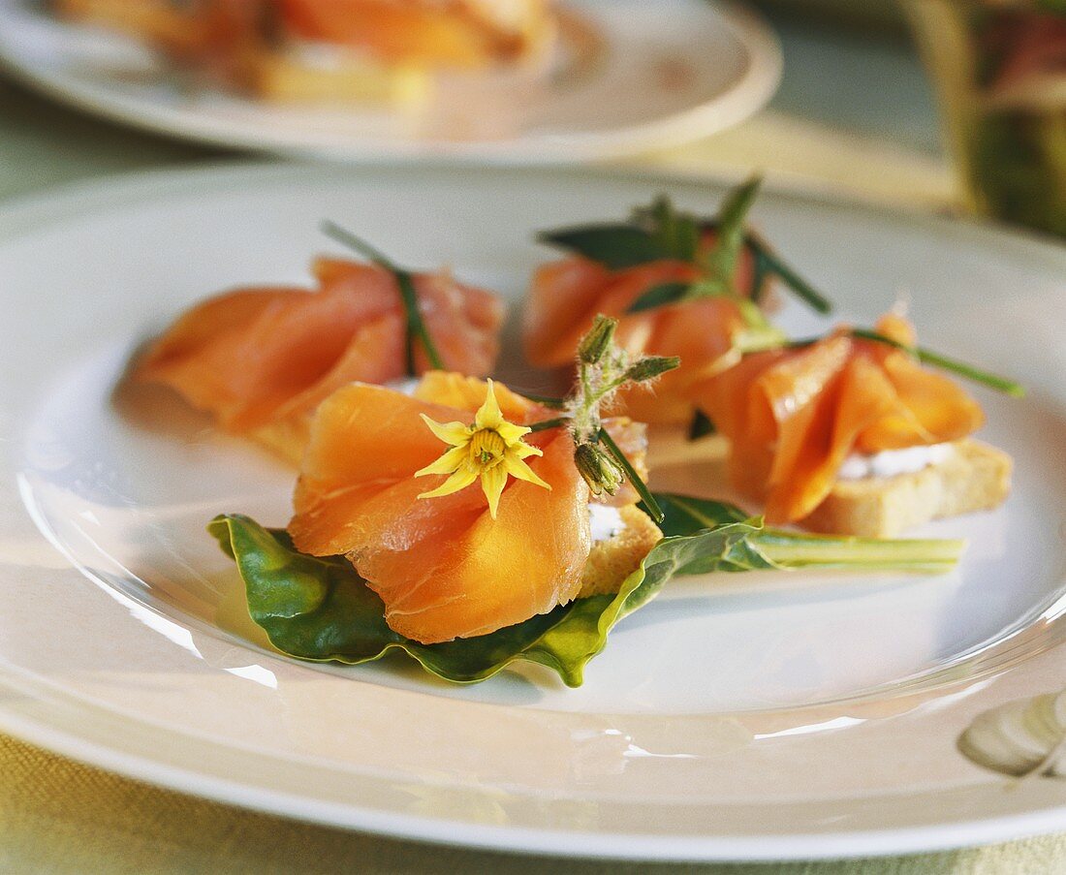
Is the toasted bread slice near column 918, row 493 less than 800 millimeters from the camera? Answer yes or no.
Yes

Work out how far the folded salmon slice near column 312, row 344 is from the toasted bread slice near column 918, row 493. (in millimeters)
134 millimeters

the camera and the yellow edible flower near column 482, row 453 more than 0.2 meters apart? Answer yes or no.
Yes

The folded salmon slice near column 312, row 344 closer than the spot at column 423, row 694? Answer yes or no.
No

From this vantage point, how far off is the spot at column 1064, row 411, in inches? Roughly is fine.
18 inches

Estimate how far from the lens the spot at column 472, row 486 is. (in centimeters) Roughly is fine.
35 centimeters

